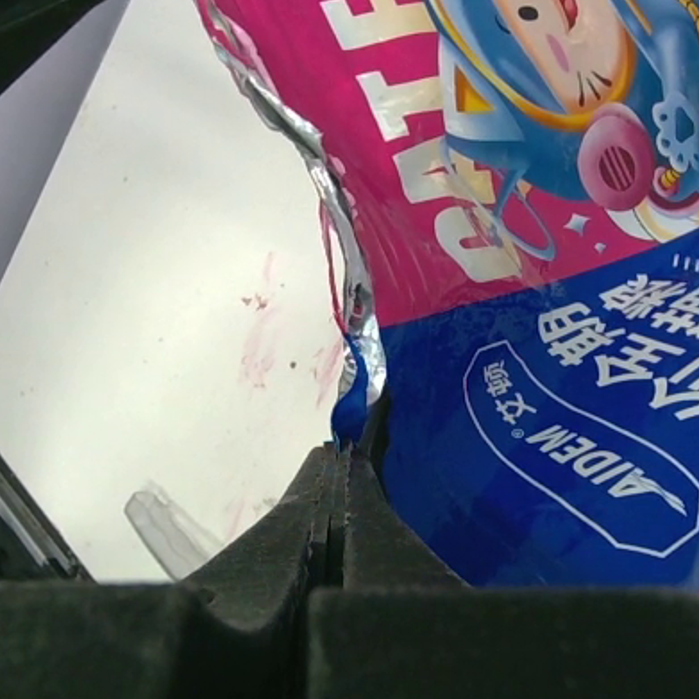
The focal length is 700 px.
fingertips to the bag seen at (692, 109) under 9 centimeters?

Nope.

